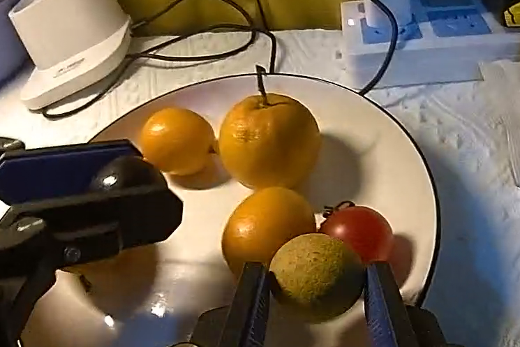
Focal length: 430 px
<question>how far apart the brownish-green round fruit located at (319,276) and the power strip located at (447,42)</question>
<answer>16.5 cm</answer>
<question>Would the brownish-green round fruit located at (319,276) make it through a 5 cm-wide passage? Return a boolean.</question>
<answer>true</answer>
<question>camera to the white plate located at (144,304) distance pls</question>
<answer>15.9 cm</answer>
